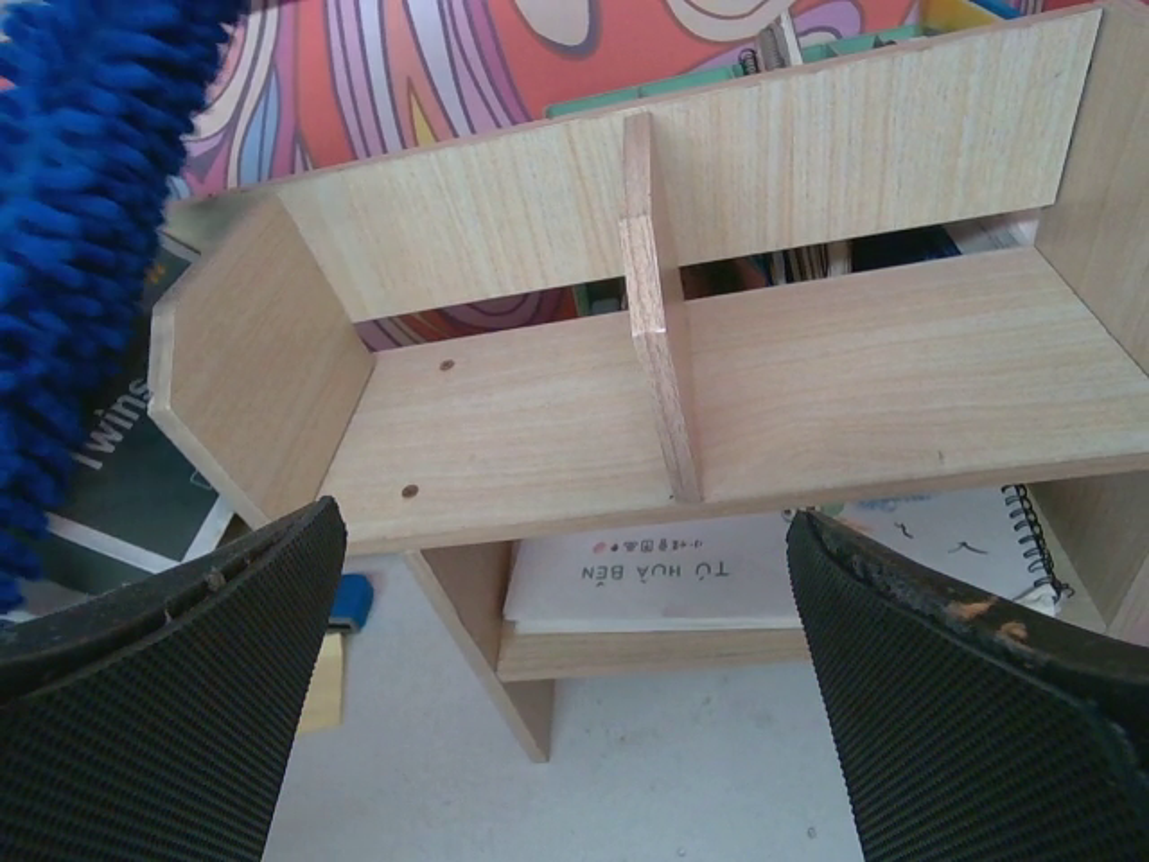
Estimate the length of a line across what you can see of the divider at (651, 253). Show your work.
Real size ≈ 16.6 cm
Endpoints: (635, 115), (680, 501)
Apparent size = sqrt((680 - 635)^2 + (501 - 115)^2) = 389 px
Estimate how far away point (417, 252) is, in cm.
36.8
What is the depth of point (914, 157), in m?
0.322
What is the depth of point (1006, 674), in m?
0.075
